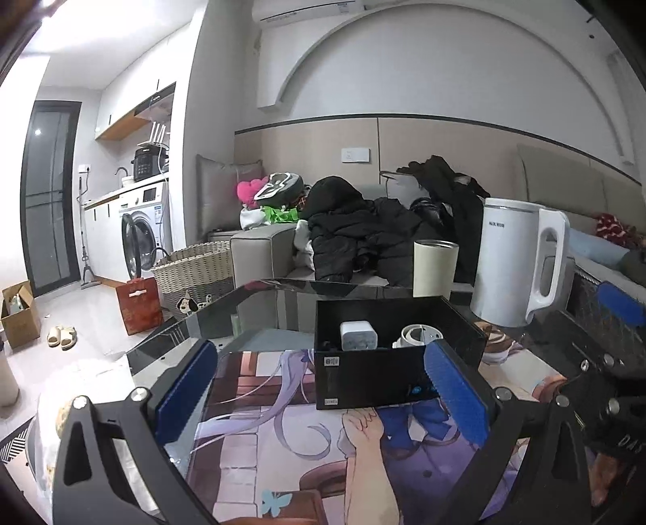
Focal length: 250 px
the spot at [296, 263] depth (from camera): 1076 mm
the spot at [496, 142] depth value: 1106 mm
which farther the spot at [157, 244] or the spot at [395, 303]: the spot at [157, 244]
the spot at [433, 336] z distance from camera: 256 mm
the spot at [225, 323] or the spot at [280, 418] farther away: the spot at [225, 323]
